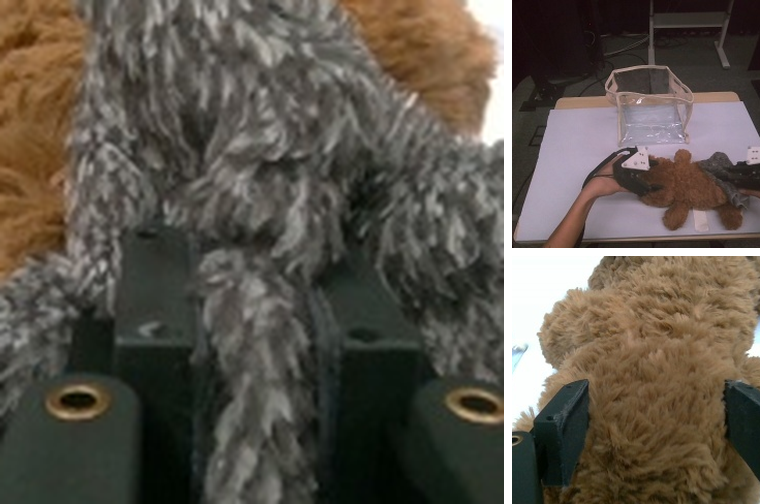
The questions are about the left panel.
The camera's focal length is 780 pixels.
Q1. What's the spatial distance between the point at (40, 437) and the grey cloth @ (237, 58)? A rough figure will do.
A1. 5cm

Q2. camera to the grey cloth @ (237, 58) distance pls
A rough figure will do.
A2. 10cm

Q3. Range to the point at (248, 290)? A rough figure will do.
A3. 8cm

Q4. Quick one: depth of the point at (119, 381)? A rough figure will do.
A4. 7cm

Q5. Please tell me the depth of the point at (94, 402) as seen from the camera. A rough figure will do.
A5. 7cm

